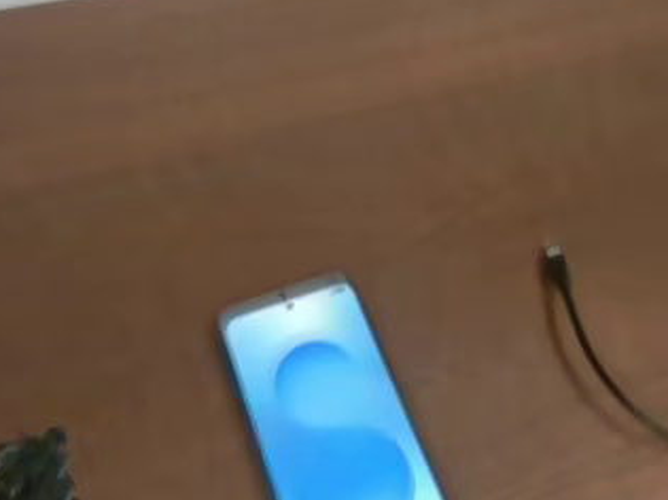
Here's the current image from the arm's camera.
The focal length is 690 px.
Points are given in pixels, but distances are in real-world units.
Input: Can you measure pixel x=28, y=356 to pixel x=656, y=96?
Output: Around 433 millimetres
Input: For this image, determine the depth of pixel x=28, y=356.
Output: Around 362 millimetres
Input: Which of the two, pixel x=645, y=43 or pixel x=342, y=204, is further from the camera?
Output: Pixel x=645, y=43
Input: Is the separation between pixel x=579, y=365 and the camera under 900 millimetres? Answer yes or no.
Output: Yes
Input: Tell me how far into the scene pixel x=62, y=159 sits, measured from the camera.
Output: Around 421 millimetres
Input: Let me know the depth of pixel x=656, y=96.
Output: Around 474 millimetres
